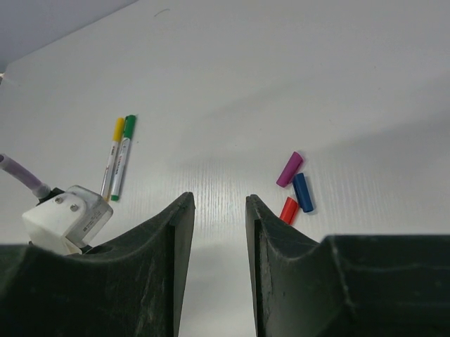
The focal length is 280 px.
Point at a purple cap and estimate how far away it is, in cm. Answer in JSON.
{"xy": [292, 166], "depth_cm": 30.7}
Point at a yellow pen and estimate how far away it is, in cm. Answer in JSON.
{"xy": [119, 124], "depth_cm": 44.8}
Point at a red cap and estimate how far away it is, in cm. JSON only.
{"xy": [290, 210], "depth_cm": 29.3}
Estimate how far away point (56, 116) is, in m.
0.546
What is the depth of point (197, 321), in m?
0.300
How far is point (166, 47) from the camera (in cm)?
47.9
